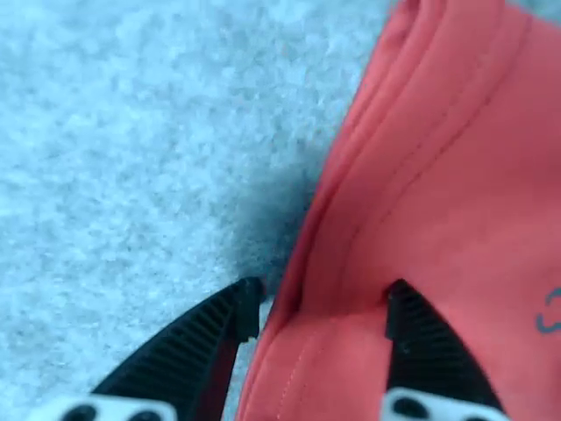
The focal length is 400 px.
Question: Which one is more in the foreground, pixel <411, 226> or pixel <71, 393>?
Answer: Pixel <411, 226>

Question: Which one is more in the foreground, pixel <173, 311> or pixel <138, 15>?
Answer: Pixel <138, 15>

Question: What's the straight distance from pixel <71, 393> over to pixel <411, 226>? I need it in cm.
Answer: 12.8 cm

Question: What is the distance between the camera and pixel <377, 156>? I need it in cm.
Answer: 9.6 cm

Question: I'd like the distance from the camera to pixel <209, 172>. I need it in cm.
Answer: 10.2 cm

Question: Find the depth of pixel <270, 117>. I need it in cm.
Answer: 9.6 cm

